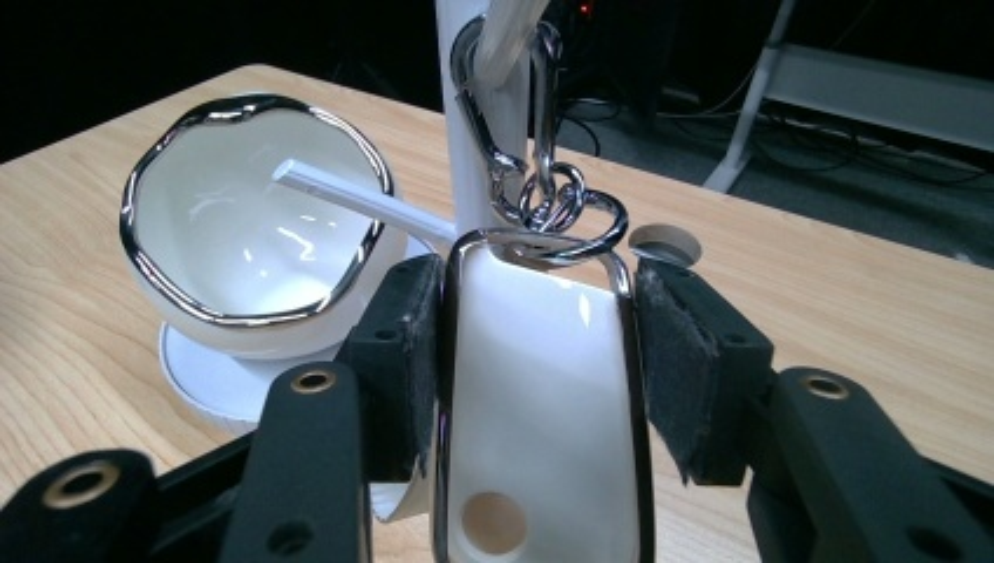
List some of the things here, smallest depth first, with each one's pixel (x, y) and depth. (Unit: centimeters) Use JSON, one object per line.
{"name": "white bowl", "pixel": [242, 263], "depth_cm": 28.5}
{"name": "white stand", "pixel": [955, 109], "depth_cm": 120.5}

